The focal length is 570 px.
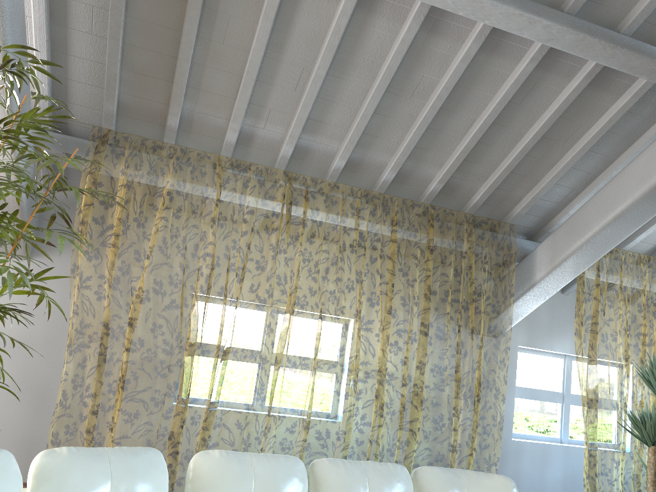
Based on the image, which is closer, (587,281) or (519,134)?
(519,134)

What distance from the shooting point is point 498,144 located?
172 inches

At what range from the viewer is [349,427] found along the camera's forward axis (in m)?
13.0

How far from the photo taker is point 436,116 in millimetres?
4136

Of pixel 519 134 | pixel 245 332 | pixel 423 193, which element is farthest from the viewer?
pixel 245 332

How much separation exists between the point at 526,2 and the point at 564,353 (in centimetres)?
392

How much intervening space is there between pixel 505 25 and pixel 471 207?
6.17 feet

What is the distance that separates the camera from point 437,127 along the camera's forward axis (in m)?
4.22

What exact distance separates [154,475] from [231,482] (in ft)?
0.92

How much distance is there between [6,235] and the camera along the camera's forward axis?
244 cm

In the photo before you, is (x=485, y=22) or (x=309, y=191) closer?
(x=485, y=22)

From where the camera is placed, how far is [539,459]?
5693mm

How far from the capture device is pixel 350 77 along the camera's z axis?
3.85 m

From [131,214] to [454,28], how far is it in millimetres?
7952

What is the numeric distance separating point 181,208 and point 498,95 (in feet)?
24.7

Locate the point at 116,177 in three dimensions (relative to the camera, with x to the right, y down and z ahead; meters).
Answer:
(-3.77, -1.23, 10.14)

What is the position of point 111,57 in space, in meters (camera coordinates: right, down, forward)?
(-1.37, -1.20, 3.61)

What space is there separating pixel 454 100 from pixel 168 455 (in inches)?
459

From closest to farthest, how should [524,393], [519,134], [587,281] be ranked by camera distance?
1. [519,134]
2. [524,393]
3. [587,281]

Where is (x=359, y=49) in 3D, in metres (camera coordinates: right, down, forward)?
(0.21, -1.27, 3.67)

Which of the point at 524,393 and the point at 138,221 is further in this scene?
the point at 138,221

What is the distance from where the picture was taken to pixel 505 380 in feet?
28.9

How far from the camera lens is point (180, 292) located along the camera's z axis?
32.5 feet
